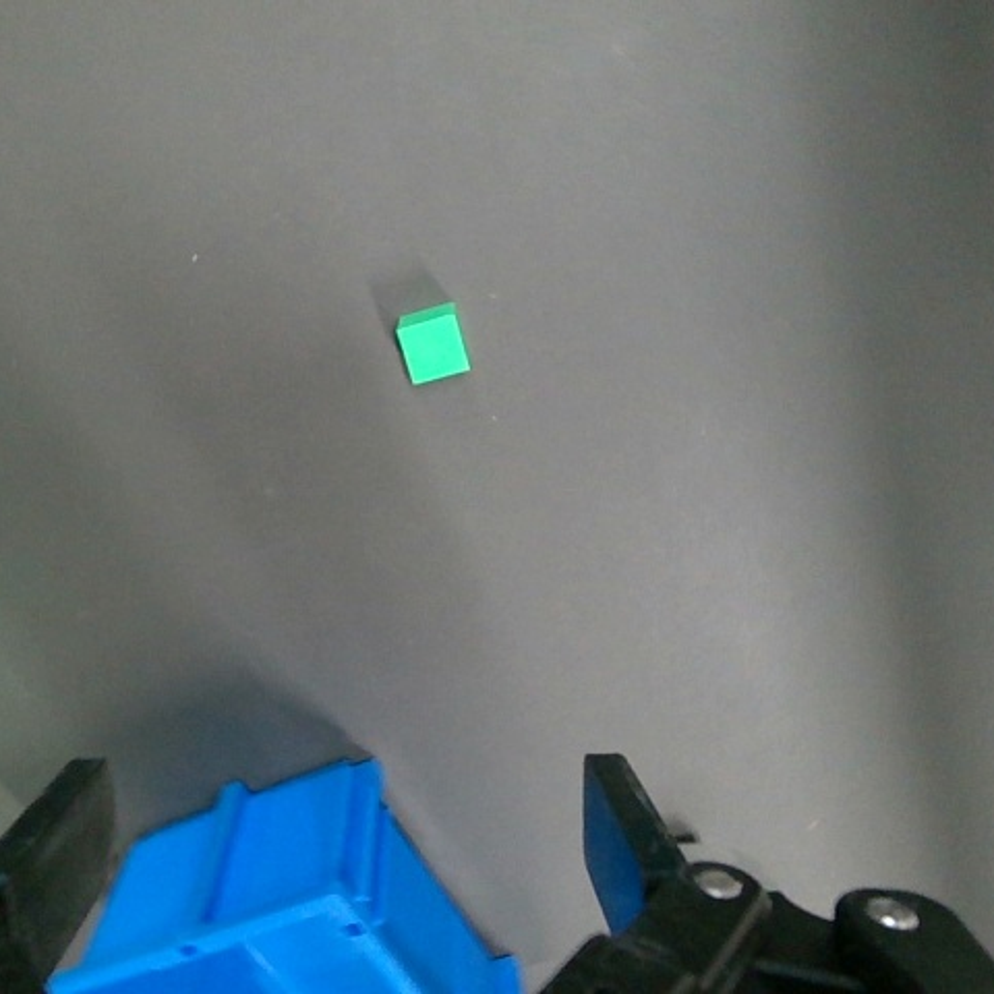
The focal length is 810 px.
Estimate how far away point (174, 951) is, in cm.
54.0
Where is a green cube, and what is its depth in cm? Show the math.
Position in the image: (429, 336)
Edges: (423, 311), (441, 377)
Size in the image = √((441 − 423)² + (377 − 311)²) = 68 px
True size ≈ 4.0 cm
Depth = focal length × true size ÷ size in the image = 810 × 4.0 ÷ 68 = 47.6 cm
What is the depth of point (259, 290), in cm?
49.8
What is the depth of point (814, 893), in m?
0.697
